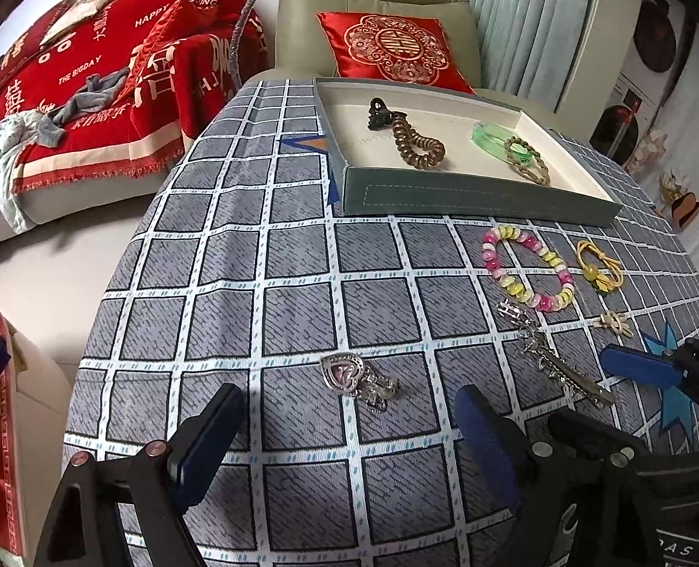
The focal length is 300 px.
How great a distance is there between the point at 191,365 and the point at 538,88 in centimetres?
125.4

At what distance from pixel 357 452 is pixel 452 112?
38.5 centimetres

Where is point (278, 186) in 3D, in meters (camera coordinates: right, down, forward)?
(-0.050, -0.069, 0.199)

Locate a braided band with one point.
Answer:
[530, 161]

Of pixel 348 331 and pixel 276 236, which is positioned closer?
pixel 348 331

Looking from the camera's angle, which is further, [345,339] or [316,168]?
[316,168]

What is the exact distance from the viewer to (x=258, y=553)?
0.07 metres

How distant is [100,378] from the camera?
4.14 inches

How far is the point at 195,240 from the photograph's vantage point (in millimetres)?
163

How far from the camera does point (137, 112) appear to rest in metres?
0.53

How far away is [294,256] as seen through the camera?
161mm

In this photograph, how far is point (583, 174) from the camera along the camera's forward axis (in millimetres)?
250

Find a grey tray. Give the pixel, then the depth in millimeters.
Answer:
(467, 195), 179 millimeters

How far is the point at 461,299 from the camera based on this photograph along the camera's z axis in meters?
0.15

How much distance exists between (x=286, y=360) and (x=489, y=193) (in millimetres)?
164

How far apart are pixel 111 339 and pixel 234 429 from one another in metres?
0.09

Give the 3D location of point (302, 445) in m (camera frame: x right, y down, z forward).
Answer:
(-0.019, 0.063, 0.104)

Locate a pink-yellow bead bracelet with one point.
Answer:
(527, 273)

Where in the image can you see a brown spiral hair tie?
[416, 147]

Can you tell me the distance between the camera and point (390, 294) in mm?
149

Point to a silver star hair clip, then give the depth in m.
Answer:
(559, 362), 0.132 m

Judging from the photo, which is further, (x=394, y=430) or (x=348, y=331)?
(x=348, y=331)

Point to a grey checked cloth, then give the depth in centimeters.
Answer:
[297,290], 14.8 centimeters
